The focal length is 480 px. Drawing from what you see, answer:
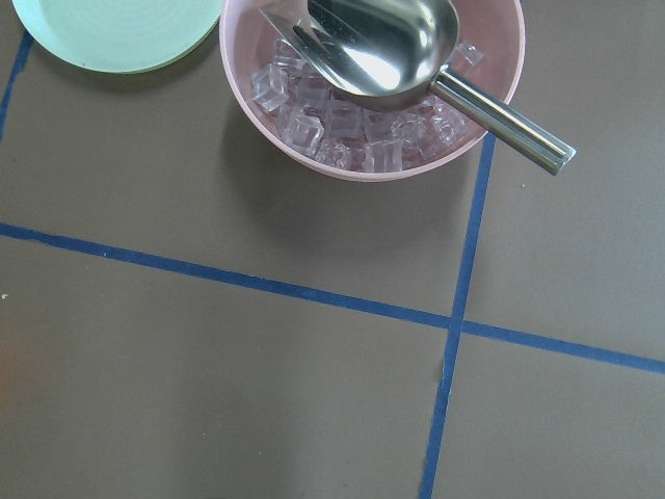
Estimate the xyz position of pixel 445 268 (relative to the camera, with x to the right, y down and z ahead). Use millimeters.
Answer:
(91, 17, 390)

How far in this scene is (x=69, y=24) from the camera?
402mm

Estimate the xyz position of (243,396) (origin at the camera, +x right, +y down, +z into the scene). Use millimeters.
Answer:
(-70, 116, 376)

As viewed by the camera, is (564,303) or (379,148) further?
(564,303)

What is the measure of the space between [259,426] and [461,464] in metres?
0.160

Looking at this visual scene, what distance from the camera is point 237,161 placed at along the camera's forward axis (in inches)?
15.61

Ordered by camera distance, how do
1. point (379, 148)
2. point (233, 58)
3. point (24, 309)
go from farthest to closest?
point (24, 309) → point (379, 148) → point (233, 58)

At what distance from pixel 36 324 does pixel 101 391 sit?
7.4cm

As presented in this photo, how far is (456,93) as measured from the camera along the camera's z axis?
30.1 cm

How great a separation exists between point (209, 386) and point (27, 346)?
14.6 centimetres

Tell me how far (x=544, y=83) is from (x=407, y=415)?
0.984 ft

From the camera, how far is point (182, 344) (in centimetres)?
37.9

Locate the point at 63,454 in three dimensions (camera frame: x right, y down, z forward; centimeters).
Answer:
(-20.7, 15.9, 36.7)

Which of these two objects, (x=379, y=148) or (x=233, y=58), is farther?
(x=379, y=148)

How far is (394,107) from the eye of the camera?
0.320 meters

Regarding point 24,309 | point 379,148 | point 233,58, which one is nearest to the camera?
point 233,58

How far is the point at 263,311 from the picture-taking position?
383mm

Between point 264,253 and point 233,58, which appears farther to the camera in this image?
point 264,253

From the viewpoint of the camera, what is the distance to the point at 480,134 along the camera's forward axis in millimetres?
311

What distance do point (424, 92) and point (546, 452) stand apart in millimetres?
291

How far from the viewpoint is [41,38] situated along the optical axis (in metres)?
0.393

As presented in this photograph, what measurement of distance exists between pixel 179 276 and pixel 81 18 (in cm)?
23.4

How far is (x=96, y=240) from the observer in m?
0.386
